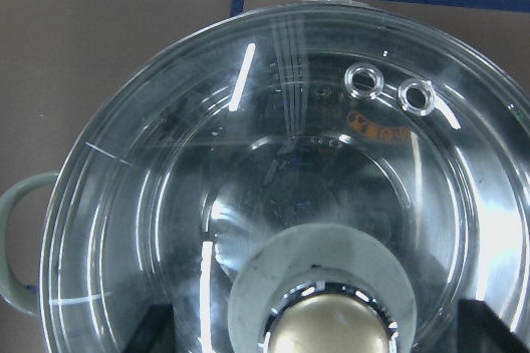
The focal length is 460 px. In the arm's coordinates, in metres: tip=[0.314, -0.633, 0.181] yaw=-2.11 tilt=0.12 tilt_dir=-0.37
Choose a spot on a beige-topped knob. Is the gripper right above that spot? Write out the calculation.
Beige-topped knob: at (331, 344)
Spot straight below the gripper: (313, 314)
Offset right in the image ≈ 0.004 m
Offset up in the image ≈ -0.003 m
Image right, in the arm's axes = (cos(yaw), sin(yaw)) = (cos(-2.11), sin(-2.11)) = (-0.513, -0.858)
Image up, in the arm's axes = (-sin(yaw), cos(yaw)) = (0.858, -0.513)
Move = offset right × image right + offset up × image up = 0.004 × (-0.513, -0.858) + (-0.003) × (0.858, -0.513) = (-0.005, -0.002) m
New position = tip + move = (0.314, -0.633) + (-0.005, -0.002) = (0.309, -0.635) m
Length of the move = √((-0.005)² + (-0.002)²) = 0.005 m
Lined up (within 0.02 m)? 0.005 < 0.02, so yes
